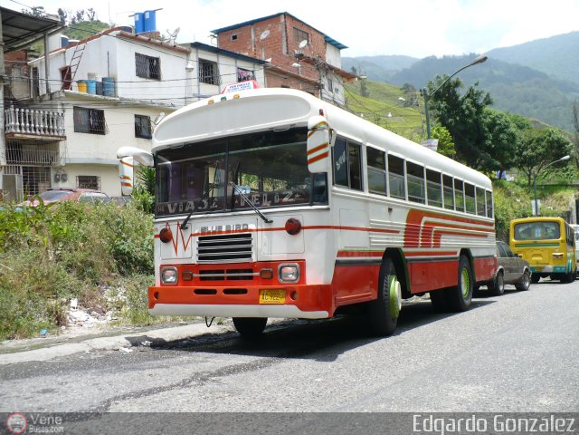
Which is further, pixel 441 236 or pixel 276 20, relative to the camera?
pixel 276 20

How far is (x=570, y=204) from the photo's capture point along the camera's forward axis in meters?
56.2

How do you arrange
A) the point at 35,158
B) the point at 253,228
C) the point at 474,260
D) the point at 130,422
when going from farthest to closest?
the point at 35,158, the point at 474,260, the point at 253,228, the point at 130,422

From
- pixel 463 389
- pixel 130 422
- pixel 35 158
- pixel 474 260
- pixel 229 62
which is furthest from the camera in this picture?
pixel 229 62

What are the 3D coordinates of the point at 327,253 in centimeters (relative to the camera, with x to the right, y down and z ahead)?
(44, 42, 720)

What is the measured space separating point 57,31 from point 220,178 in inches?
992

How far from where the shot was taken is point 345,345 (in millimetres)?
8180

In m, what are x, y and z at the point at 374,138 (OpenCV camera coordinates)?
(1.23, -1.13, 8.84)

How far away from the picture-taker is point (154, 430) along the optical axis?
4348mm

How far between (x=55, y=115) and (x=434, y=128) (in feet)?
72.6

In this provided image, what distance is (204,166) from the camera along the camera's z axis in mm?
7957

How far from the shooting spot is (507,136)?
159ft

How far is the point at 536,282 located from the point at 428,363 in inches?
813

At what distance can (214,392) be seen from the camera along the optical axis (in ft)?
17.9

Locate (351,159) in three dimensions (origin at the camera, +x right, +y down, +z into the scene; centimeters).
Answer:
(81, -77, 811)

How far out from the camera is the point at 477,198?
1423cm

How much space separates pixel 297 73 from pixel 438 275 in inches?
1397

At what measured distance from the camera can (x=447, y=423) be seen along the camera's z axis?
452 centimetres

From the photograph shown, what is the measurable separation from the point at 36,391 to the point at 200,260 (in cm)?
277

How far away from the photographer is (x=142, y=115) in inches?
1304

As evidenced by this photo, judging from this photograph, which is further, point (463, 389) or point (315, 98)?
point (315, 98)

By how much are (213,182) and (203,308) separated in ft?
5.22

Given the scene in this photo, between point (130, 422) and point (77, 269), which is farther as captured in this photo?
point (77, 269)
